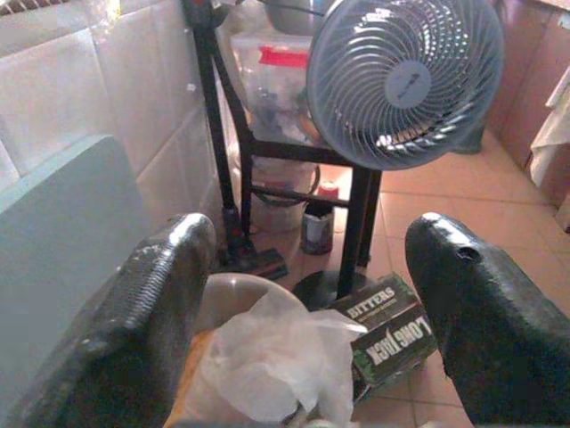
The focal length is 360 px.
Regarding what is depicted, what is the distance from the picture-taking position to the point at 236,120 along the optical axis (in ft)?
2.96

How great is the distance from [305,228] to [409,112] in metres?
0.66

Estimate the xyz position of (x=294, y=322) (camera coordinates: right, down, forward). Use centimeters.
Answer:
(0.8, 14.6, 49.6)

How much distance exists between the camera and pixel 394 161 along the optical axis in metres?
0.51

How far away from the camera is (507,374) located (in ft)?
0.20

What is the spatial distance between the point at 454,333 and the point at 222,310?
0.55 m

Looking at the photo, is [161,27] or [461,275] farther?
[161,27]

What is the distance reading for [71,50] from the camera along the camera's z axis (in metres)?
0.42

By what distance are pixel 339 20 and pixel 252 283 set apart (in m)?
0.40

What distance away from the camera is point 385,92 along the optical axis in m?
0.46

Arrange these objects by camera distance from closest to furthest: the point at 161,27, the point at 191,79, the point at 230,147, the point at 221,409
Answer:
the point at 221,409 → the point at 161,27 → the point at 191,79 → the point at 230,147

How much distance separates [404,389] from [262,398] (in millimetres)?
495

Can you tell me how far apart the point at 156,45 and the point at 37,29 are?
257mm

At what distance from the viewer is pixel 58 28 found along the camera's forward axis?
0.40 meters

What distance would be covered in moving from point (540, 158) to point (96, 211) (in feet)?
4.69

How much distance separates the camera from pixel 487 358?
0.07 metres

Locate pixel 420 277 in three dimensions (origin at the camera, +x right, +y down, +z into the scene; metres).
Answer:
(0.035, 0.016, 0.095)

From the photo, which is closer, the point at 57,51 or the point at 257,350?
the point at 57,51

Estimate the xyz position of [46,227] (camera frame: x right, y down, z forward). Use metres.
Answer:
(-0.243, 0.012, 0.361)

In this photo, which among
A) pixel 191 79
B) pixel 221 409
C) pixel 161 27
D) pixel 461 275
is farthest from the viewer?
pixel 191 79

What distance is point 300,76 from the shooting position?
72.7cm

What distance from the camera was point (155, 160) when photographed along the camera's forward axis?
641 mm

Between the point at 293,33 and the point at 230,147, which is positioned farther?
the point at 230,147
